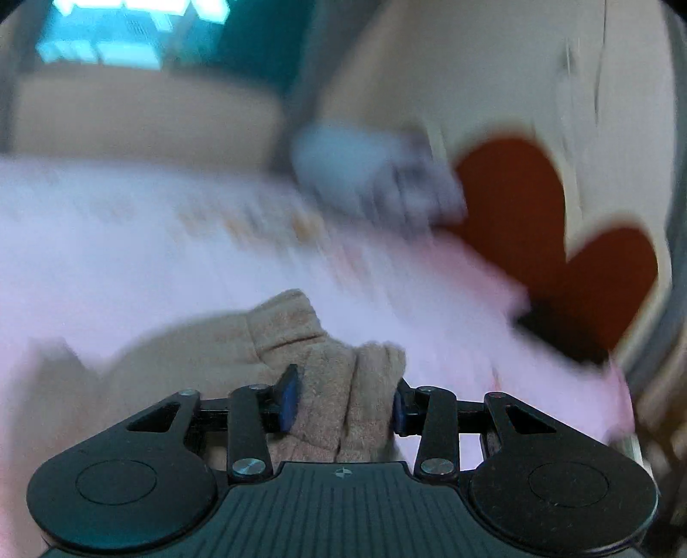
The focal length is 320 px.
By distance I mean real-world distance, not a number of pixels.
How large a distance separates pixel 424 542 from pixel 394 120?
6.112 feet

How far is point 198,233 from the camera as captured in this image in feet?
1.890

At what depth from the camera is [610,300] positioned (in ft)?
2.514

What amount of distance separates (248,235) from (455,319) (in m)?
0.461

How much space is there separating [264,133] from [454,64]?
3.595 ft

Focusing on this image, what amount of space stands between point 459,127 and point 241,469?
1.529 meters

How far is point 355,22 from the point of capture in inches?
53.37

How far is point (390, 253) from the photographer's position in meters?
0.892

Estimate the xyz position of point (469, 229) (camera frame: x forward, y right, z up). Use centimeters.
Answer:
(119.1, 49.3, 27.3)

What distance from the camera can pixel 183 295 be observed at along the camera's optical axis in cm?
39.2

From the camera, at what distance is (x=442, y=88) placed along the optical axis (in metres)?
1.296

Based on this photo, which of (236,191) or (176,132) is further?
(176,132)

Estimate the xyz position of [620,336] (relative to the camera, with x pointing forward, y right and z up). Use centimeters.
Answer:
(74.1, 88.1, -12.1)

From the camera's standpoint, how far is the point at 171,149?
137.3 centimetres

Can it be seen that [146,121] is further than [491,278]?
Yes

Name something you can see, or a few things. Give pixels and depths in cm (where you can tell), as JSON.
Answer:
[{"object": "red heart-shaped headboard", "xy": [537, 241], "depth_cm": 97.0}, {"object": "tan pants", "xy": [339, 386]}]

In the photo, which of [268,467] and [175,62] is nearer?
[268,467]

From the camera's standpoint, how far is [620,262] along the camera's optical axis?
0.733 meters
